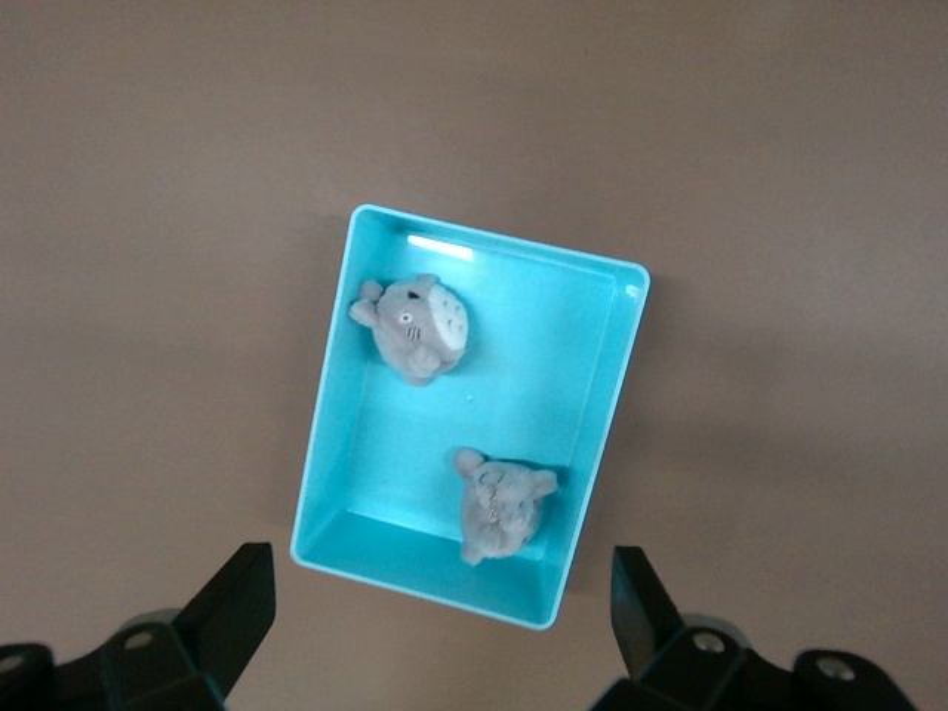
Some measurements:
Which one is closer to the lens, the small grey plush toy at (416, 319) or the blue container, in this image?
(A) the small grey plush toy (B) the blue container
A
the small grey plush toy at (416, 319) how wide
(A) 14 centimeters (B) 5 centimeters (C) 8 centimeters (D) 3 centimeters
C
